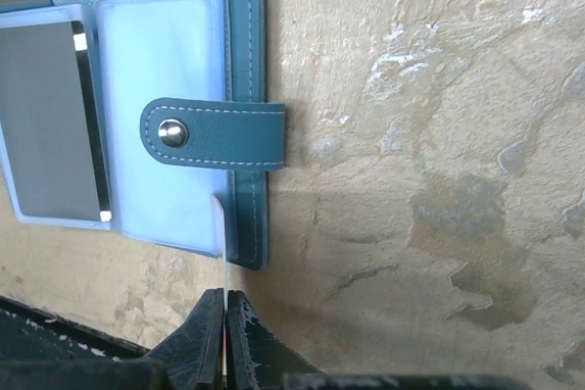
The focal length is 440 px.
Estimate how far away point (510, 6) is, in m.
0.106
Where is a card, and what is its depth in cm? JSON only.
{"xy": [225, 252], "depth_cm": 16.8}
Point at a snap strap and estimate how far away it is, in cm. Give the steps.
Pixel: (210, 133)
Endpoints: (140, 131), (285, 138)
Size in the image = √((285 − 140)² + (138 − 131)²) = 145 px
Physical size ≈ 5.1 cm
Depth = focal length × physical size ÷ size in the image = 440 × 5.1 ÷ 145 = 15.5 cm
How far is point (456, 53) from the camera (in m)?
0.116
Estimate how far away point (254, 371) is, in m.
0.079
